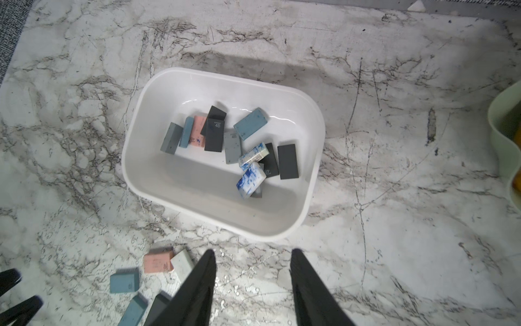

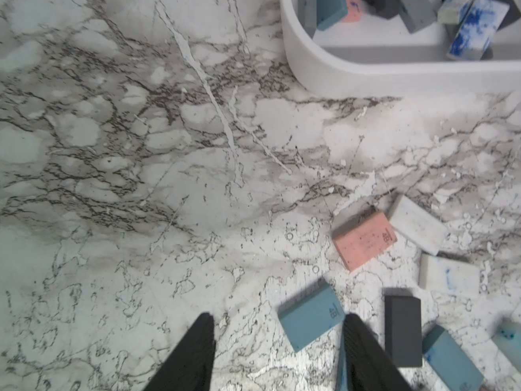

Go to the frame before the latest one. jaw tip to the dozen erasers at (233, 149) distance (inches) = 7.5
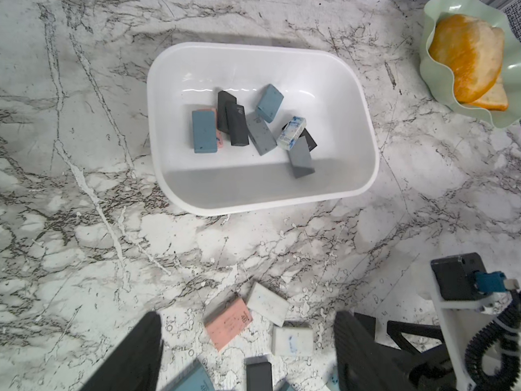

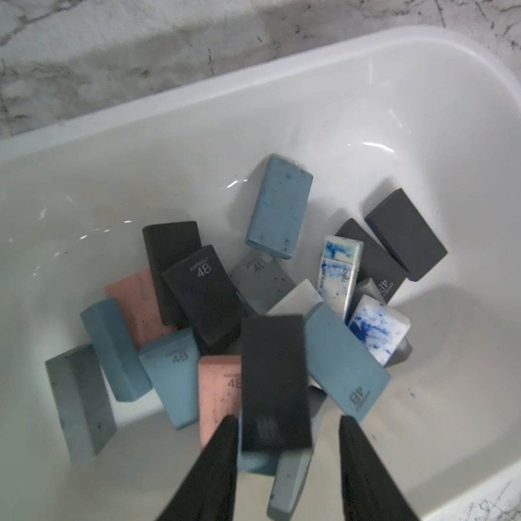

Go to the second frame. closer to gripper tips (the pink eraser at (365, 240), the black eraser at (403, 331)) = pink eraser
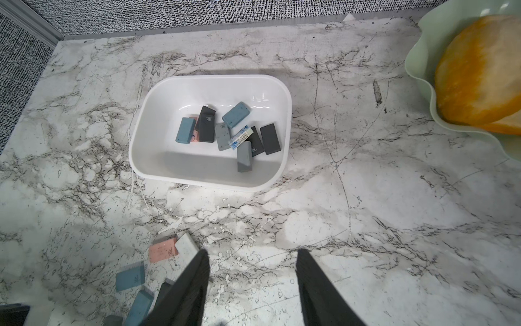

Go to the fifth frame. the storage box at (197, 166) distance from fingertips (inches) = 10.2
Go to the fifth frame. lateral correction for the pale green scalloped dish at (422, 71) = right
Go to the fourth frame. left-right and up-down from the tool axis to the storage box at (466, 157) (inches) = 3.4 right; 2.7 up
